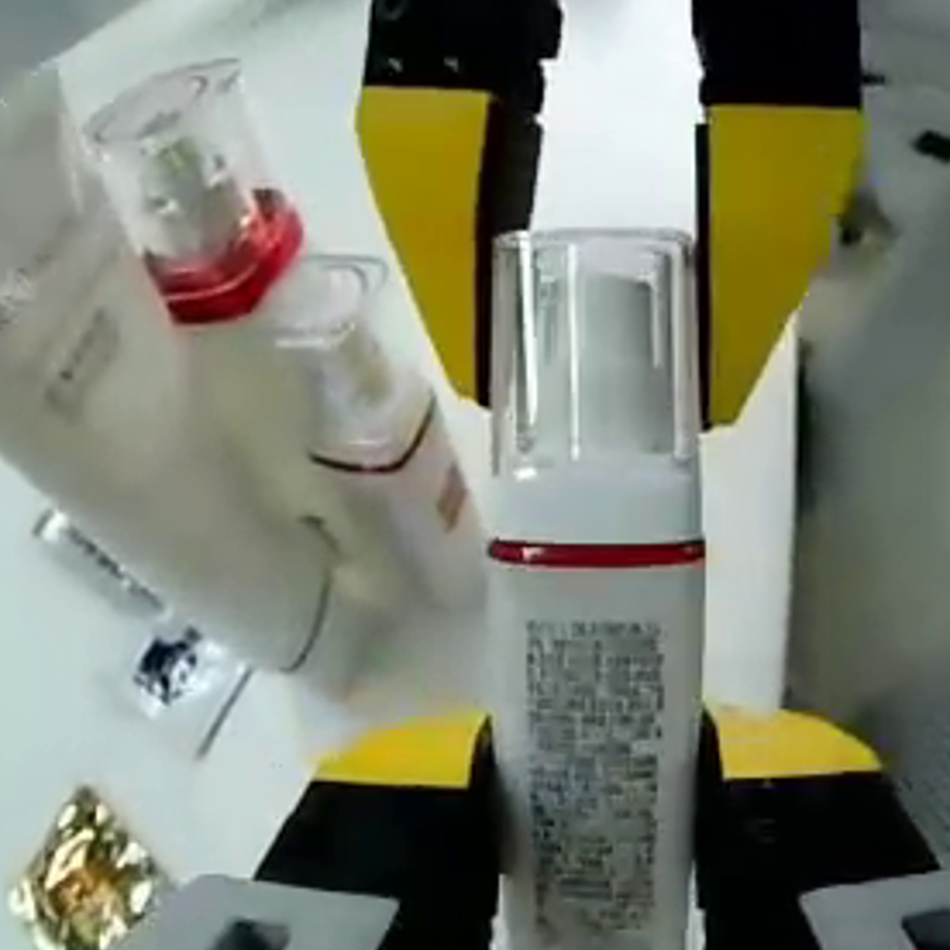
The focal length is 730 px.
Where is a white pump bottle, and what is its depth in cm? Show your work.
Position in the image: (597, 724)
Opposite edges: (493, 621), (703, 621)
Size in pixels = 703 − 493 = 210 px
Real size ≈ 2.7 cm
Depth = focal length × real size / size in pixels = 730 × 2.7 / 210 = 9.4 cm
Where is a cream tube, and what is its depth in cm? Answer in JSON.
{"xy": [32, 363], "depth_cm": 9.7}
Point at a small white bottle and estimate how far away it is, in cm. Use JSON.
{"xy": [370, 449], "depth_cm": 15.9}
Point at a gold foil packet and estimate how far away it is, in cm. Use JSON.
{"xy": [87, 879], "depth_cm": 16.0}
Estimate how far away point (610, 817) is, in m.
0.087
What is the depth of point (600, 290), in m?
0.089
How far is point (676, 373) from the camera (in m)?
0.091
